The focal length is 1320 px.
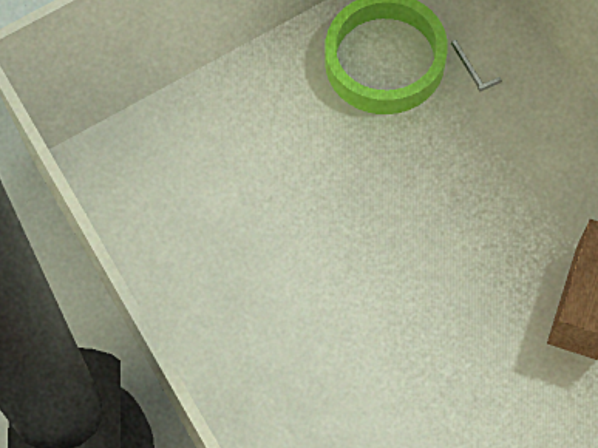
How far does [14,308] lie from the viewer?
0.574 metres

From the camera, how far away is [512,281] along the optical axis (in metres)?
0.965

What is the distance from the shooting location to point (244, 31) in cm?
103.0

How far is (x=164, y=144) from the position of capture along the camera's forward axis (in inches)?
39.91

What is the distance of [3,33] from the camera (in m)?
0.862

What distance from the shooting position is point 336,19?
3.360 feet

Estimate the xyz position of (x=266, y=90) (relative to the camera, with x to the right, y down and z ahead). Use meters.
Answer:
(-0.025, -0.104, 1.029)

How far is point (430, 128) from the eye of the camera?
39.90 inches

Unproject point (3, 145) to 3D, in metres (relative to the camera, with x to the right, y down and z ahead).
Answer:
(-0.231, -0.061, 1.020)

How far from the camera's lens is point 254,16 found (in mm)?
1018

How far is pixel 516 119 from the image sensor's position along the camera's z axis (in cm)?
101.5
